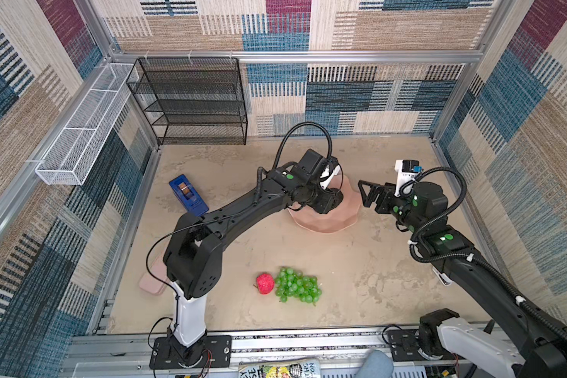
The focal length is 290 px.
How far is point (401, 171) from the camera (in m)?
0.71
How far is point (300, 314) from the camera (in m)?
0.80
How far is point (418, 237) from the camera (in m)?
0.62
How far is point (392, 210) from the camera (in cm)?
71.0
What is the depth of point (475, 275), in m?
0.52
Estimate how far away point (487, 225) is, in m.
0.98
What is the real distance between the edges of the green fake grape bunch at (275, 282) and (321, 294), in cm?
13.1
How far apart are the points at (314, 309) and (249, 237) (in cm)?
29.4
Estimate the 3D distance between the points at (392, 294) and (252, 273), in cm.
40.8
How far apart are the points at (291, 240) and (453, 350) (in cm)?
49.1
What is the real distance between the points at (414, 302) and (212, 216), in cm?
64.8
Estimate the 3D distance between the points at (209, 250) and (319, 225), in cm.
55.6
